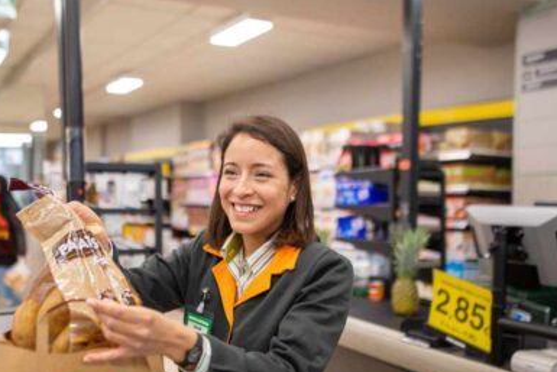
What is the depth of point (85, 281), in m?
1.13
